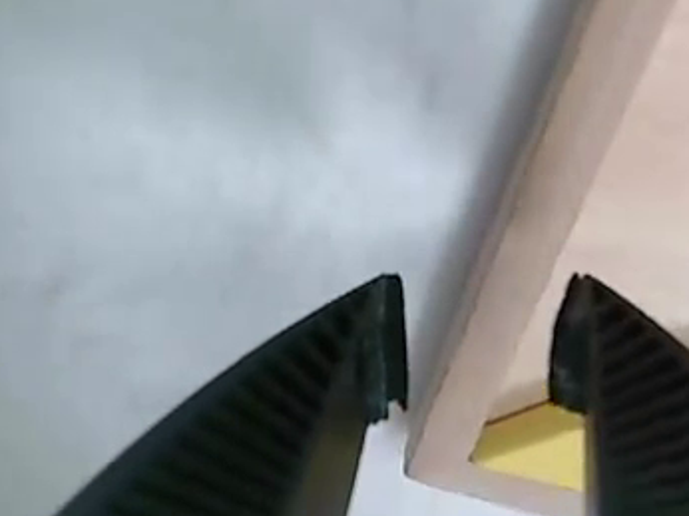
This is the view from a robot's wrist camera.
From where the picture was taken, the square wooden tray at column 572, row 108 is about 12 cm away.
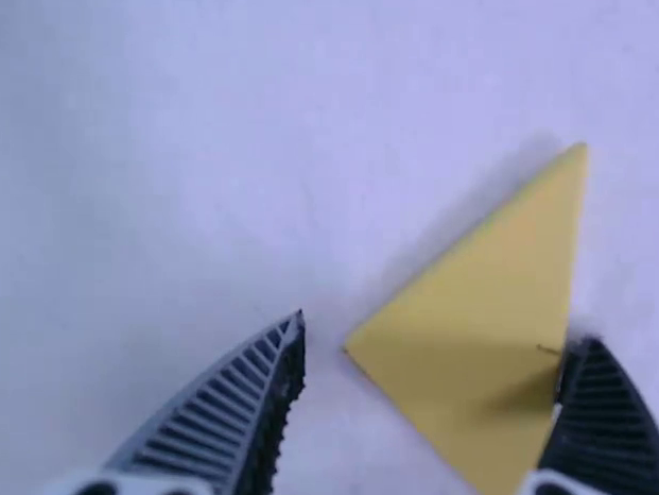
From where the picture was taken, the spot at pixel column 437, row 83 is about 12 cm away.
